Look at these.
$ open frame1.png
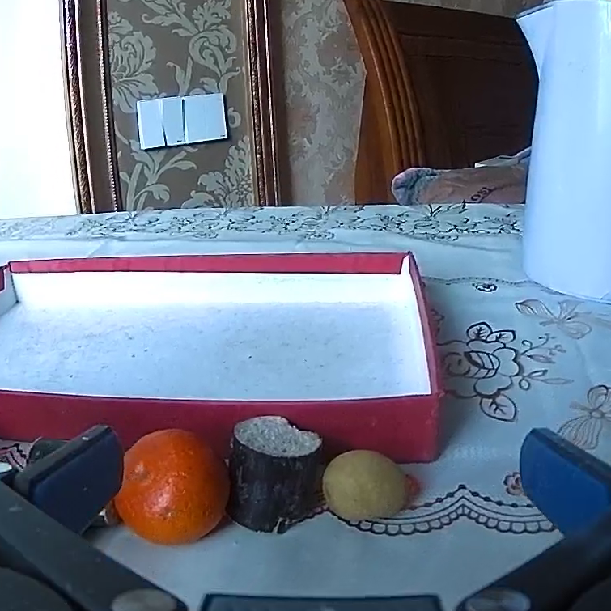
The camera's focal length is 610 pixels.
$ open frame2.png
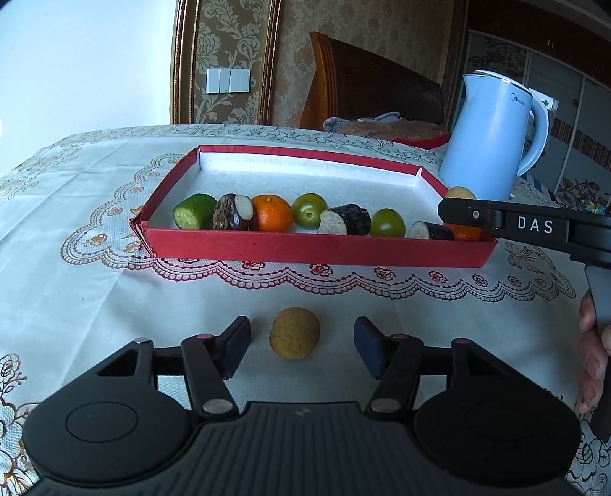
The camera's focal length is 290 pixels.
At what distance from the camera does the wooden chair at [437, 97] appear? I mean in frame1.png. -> about 53.2 inches
